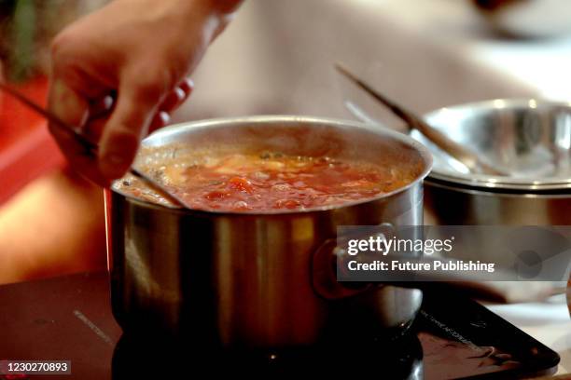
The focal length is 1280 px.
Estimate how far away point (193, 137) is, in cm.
86.8
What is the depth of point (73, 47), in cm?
76.1
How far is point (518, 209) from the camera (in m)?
0.86
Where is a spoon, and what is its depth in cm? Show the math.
Location: (426, 128)
Opposite edges: (335, 65), (505, 175)
Size in pixels = √((505 − 335)² + (175 − 65)²) = 202 px
Physical size ≈ 15.0 cm
Depth = focal length × physical size ÷ size in pixels = 1280 × 15.0 ÷ 202 = 95.0 cm
